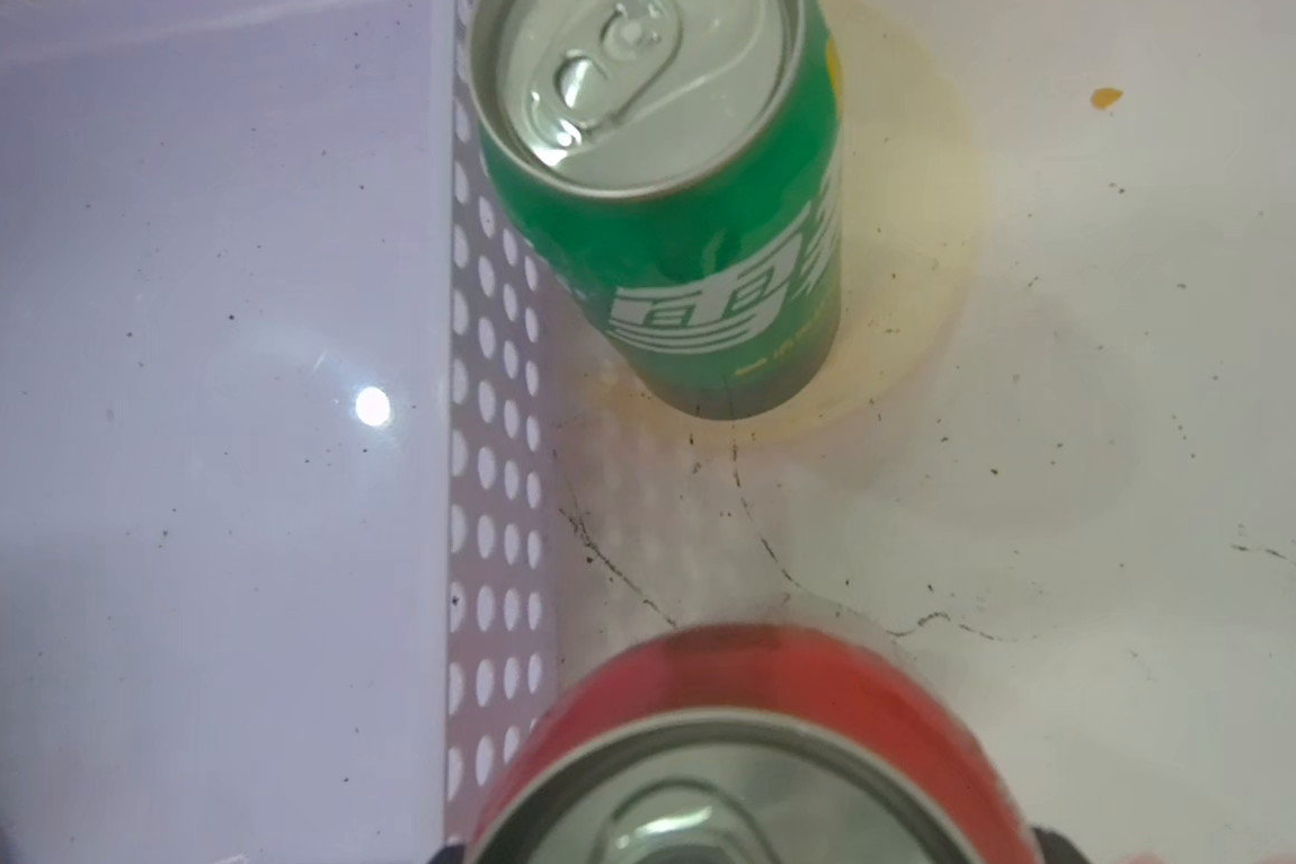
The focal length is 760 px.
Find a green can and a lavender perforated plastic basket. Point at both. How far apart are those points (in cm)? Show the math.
Green can: pixel (654, 56), depth ~ 11.9 cm
Lavender perforated plastic basket: pixel (113, 301), depth ~ 25.6 cm
Offset in the image plane ~ 20.0 cm
Depth offset = 25.6 - 11.9 = 13.7 cm
Straight-line distance = sqrt(offset in the image plane**2 + depth offset**2) = sqrt(20.0**2 + 13.7**2) = 24.2 cm
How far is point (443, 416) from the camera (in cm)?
14.4
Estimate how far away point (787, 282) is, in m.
0.15
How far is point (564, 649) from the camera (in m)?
0.21
